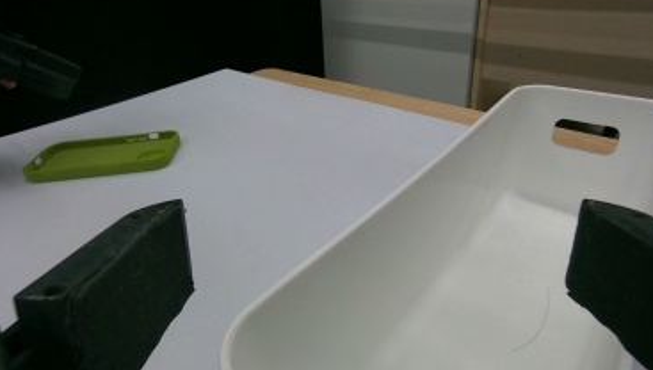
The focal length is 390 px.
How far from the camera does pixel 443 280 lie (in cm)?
24.5

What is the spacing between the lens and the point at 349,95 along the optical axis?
61.0cm

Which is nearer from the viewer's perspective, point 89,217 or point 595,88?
point 89,217

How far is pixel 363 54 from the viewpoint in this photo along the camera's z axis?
1.764m

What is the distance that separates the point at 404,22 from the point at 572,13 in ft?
1.982

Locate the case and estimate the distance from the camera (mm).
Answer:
(100, 155), 448 mm

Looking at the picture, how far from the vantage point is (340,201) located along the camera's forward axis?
13.20 inches

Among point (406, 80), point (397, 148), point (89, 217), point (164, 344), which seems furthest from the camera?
point (406, 80)

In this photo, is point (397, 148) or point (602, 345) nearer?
point (602, 345)

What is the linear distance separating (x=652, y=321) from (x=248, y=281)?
230 mm

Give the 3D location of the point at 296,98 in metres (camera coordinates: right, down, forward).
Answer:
(-0.044, -0.127, 0.571)

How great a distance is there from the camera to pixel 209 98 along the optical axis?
603 millimetres

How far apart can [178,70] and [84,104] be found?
0.298 meters

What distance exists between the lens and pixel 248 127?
495 millimetres

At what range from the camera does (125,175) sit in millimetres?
415

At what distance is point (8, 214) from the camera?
36.8cm

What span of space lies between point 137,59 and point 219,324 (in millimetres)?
1114

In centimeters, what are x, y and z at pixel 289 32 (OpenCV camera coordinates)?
(-15.1, -62.4, 159.3)

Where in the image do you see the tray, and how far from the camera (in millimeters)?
(516, 241), 270 millimeters
